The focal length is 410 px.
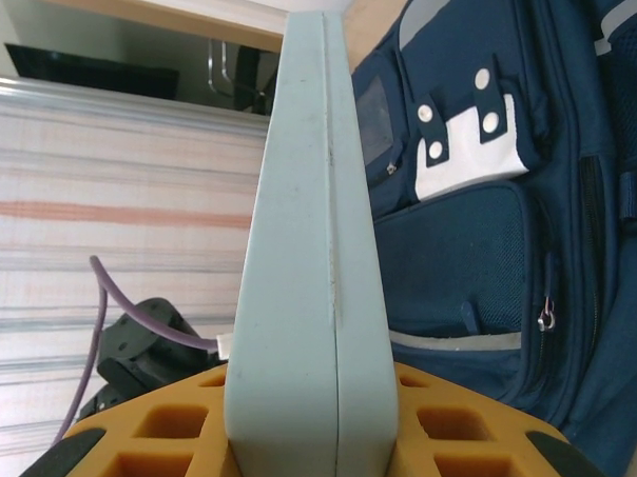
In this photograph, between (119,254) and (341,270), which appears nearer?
(341,270)

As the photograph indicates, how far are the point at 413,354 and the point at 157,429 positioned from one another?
0.306m

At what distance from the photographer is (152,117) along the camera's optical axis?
939 mm

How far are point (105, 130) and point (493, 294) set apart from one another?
35.33 inches

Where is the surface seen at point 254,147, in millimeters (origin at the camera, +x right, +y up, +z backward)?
(-160, 228, -1030)

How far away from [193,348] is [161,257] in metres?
0.648

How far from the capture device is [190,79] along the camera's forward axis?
10.608ft

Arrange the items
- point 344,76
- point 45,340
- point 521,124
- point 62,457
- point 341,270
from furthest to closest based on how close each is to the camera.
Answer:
1. point 45,340
2. point 521,124
3. point 344,76
4. point 341,270
5. point 62,457

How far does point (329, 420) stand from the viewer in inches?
2.40

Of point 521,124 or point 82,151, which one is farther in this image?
point 82,151

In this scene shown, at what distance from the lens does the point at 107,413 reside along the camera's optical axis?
6.8 cm

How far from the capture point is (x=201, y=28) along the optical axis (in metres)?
0.792

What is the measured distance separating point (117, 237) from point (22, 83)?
0.365 meters

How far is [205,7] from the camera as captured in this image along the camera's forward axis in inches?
29.27

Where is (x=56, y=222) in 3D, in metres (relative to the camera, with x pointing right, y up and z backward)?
(-0.536, 0.032, -0.834)

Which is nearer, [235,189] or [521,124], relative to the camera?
[521,124]

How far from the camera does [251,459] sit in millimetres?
65

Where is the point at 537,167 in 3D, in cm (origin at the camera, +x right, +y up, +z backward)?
(13.5, 4.4, -25.3)

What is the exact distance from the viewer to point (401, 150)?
0.371m

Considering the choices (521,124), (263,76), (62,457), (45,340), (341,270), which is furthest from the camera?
(263,76)

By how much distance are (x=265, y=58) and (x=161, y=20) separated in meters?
2.410

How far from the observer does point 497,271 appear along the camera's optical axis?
0.270 metres

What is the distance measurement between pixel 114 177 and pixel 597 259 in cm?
90.6
